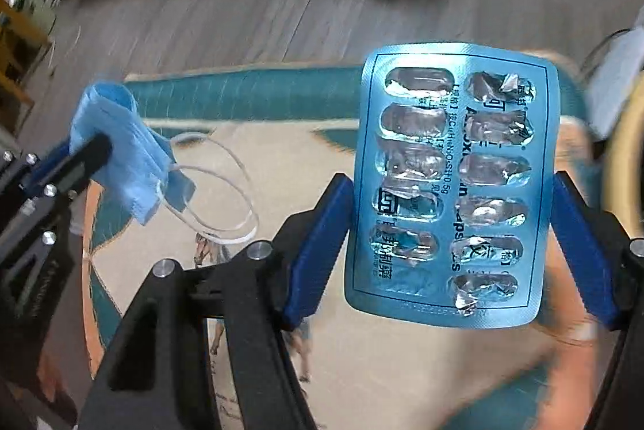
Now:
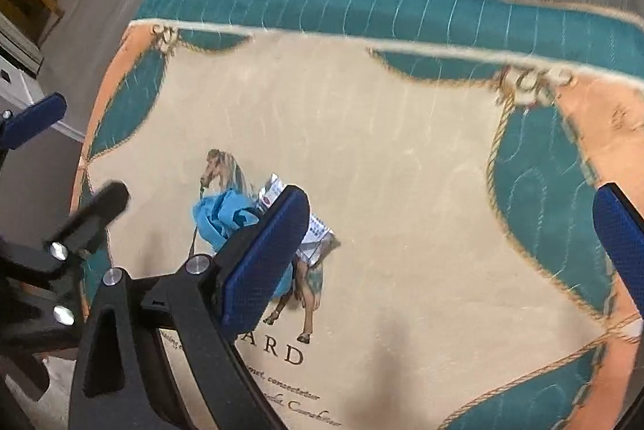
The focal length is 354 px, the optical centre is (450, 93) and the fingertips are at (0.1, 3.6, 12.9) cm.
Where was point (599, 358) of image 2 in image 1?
[555, 363]
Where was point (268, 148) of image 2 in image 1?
[245, 227]
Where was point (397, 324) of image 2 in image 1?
[378, 357]
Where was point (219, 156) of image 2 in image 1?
[205, 239]
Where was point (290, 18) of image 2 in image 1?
[241, 109]
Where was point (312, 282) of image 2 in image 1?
[301, 331]
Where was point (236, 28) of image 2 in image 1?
[198, 123]
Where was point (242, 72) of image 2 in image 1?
[211, 163]
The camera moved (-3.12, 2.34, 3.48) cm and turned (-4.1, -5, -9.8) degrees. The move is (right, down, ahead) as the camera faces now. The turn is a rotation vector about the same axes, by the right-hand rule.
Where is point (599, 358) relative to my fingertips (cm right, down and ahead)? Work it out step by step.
Match in image 1: (555, 363)
Lens distortion: too large to triangulate
Depth by eye ≈ 14.8 cm
Right of the camera ≈ 8.6 cm
Down from the camera ≈ 15.3 cm
From the fingertips = (right, down, depth) − fingertips = (8.6, 15.3, 14.8) − (0.1, 3.6, 12.9) = (8.5, 11.7, 1.9) cm
Between the fingers? no
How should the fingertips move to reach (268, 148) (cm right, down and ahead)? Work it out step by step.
Match in image 1: (245, 227)
Lens distortion: too large to triangulate
Depth by eye ≈ 22.0 cm
Right of the camera ≈ -12.6 cm
Down from the camera ≈ 3.8 cm
From the fingertips = (right, down, depth) − fingertips = (-12.6, 3.8, 22.0) − (0.1, 3.6, 12.9) = (-12.7, 0.2, 9.1) cm
Between the fingers? no
